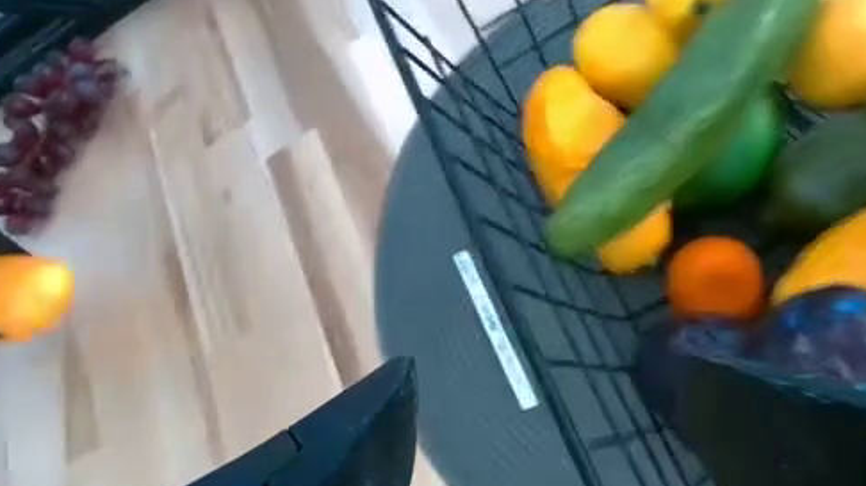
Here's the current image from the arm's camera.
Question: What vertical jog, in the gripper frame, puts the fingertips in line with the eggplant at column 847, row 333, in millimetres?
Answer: Down by 22mm.

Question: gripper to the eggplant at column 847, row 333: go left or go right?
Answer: Right!

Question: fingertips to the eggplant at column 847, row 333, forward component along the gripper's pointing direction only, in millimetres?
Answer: About 64mm.

